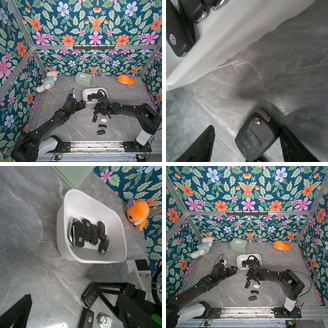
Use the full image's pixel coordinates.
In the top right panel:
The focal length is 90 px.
Query: offset fingertips→the car key at (x=256, y=135), gripper frame, all three axes
Give it in millimetres. Answer in JSON. Positive means right and down and forward.
Result: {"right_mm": 12, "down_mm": 2, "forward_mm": -4}
